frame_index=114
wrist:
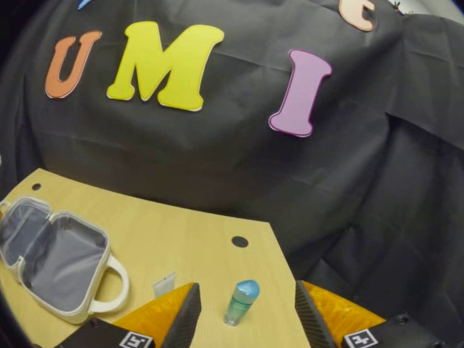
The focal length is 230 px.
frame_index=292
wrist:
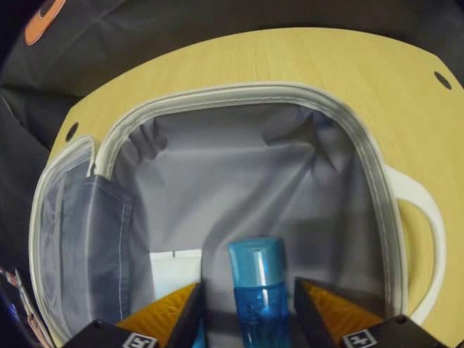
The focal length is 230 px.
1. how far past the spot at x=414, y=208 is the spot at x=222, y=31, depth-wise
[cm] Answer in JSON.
{"value_cm": 18.3}
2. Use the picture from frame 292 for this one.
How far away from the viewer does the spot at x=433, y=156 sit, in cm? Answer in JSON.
{"value_cm": 18.0}
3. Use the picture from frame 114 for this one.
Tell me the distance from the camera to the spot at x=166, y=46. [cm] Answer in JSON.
{"value_cm": 56.4}
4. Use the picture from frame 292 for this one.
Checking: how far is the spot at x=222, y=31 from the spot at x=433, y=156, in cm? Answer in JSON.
{"value_cm": 41.3}
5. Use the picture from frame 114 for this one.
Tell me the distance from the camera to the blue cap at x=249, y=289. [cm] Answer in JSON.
{"value_cm": 32.4}
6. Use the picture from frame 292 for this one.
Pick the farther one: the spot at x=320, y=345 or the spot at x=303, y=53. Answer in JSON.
{"value": "spot at x=303, y=53"}
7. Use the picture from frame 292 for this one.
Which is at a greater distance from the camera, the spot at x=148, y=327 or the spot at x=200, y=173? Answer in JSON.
{"value": "spot at x=200, y=173"}
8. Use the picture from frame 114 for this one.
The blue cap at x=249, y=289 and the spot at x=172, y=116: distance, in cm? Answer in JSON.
{"value_cm": 56.2}
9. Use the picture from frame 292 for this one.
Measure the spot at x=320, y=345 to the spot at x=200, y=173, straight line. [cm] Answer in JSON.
{"value_cm": 18.7}
